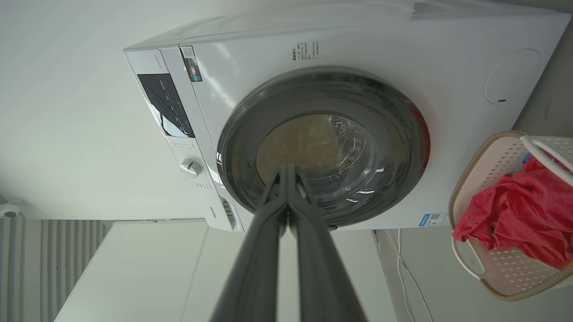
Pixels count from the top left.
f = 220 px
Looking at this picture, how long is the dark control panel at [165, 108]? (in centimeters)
I'd guess 14.8 cm.
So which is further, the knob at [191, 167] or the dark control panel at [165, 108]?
The knob is the farther one.
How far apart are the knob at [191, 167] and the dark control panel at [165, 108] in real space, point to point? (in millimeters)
approx 164 mm
